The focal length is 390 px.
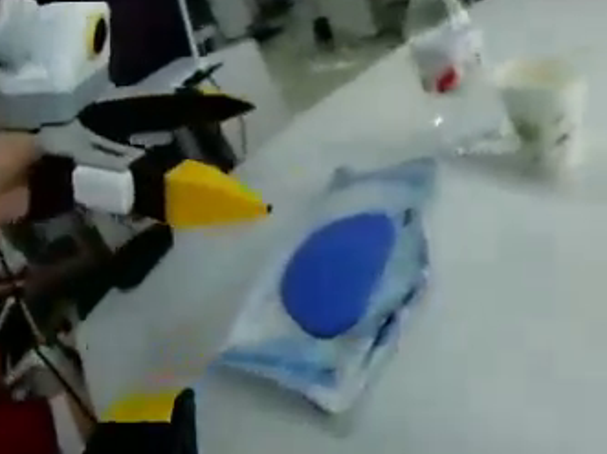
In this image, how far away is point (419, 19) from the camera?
259mm

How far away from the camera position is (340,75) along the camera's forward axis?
3.407m

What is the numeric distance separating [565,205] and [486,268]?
0.076m

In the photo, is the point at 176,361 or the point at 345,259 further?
the point at 176,361

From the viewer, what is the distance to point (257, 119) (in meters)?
1.933

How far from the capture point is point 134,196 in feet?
0.531

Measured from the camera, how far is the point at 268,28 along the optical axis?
200.27 inches

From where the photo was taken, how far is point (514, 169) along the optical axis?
271mm

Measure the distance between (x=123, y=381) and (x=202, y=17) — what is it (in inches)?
218.65

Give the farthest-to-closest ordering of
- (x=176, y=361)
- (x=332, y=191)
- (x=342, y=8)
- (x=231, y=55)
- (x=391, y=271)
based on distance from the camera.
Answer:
(x=342, y=8)
(x=231, y=55)
(x=332, y=191)
(x=176, y=361)
(x=391, y=271)

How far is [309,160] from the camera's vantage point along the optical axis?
0.438 metres

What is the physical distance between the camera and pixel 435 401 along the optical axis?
0.175 metres

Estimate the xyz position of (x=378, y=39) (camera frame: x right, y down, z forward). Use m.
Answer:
(0.713, -2.038, 3.818)

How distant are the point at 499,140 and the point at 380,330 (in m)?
0.215

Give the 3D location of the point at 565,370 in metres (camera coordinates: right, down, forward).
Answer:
(0.123, 0.073, 0.148)

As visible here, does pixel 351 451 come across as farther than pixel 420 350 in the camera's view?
No

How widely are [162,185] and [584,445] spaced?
21.8 centimetres

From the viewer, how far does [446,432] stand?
160 millimetres

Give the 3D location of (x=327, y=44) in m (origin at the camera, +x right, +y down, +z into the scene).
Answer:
(0.194, -2.300, 4.572)

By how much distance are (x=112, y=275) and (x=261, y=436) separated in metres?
0.322

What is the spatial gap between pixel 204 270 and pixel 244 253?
0.048 meters

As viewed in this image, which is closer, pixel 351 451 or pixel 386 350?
pixel 351 451

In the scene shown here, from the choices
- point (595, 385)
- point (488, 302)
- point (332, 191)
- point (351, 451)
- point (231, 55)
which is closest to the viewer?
point (595, 385)
